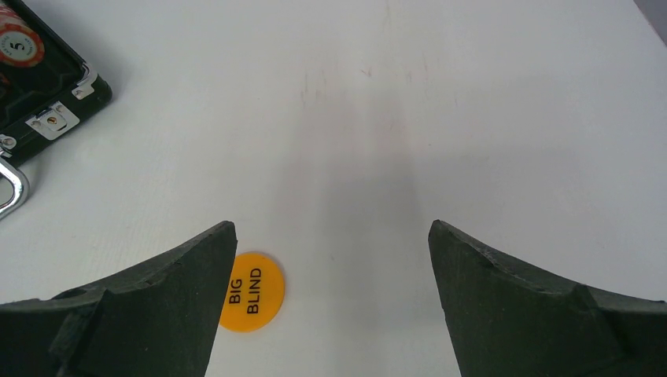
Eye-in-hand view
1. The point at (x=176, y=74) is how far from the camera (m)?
~0.320 m
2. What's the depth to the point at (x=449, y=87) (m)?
~0.284 m
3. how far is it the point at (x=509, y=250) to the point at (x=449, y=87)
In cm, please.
~14.3 cm
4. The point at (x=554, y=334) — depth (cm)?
~6.5 cm
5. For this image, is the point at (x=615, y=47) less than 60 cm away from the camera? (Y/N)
Y
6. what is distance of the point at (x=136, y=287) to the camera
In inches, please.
~3.0 in
